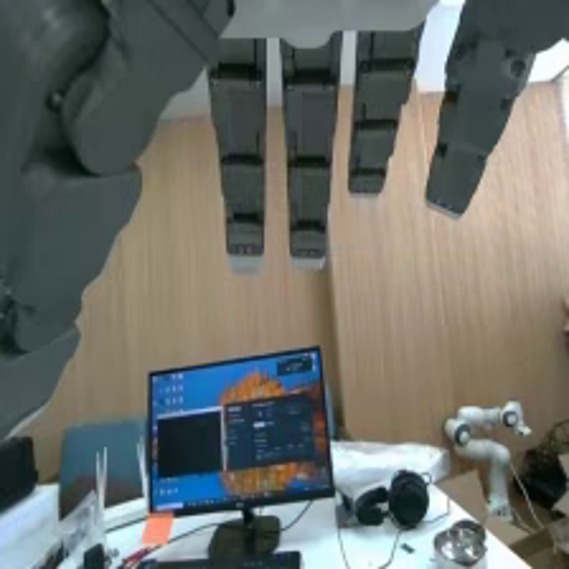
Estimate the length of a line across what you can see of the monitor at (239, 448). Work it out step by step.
Actual span ≈ 53.1 cm
Edge pixels: (151, 456), (328, 441)
Apparent span = sqrt((328 - 151)^2 + (456 - 441)^2) = 178 px
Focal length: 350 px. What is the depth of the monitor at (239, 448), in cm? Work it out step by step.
Distance from the camera = focal length * actual span / apparent span = 350 * 53.1 / 178 = 104.4 cm
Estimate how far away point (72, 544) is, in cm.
99.8
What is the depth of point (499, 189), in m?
2.869
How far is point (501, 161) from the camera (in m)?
2.906
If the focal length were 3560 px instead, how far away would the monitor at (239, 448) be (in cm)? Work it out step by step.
Distance from the camera = focal length * actual span / apparent span = 3560 * 53.1 / 178 = 1062.0 cm
